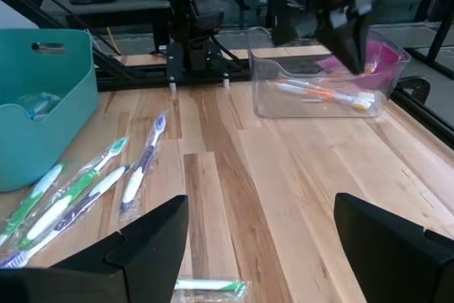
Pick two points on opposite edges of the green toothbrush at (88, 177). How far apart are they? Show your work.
Actual size: about 19.0 cm
Endpoints: (20, 247), (127, 139)
Size in pixels = sqrt((127 - 20)^2 + (247 - 139)^2) = 152 px
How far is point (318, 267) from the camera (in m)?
0.286
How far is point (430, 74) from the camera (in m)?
2.700
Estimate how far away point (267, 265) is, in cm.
28.7
